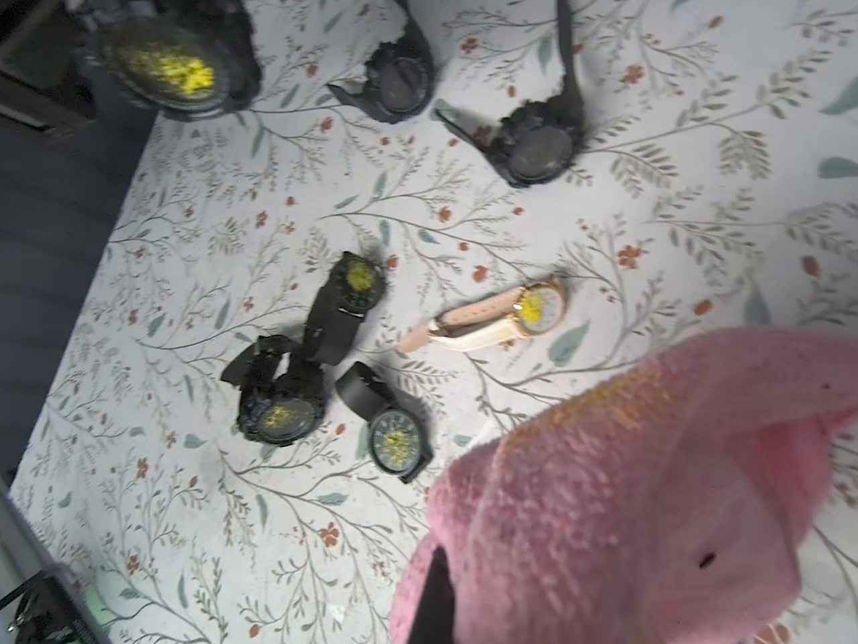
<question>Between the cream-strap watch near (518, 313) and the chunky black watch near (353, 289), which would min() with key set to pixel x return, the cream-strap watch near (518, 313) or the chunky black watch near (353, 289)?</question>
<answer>the chunky black watch</answer>
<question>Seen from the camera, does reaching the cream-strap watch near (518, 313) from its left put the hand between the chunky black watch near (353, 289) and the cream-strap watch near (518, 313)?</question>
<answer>yes</answer>
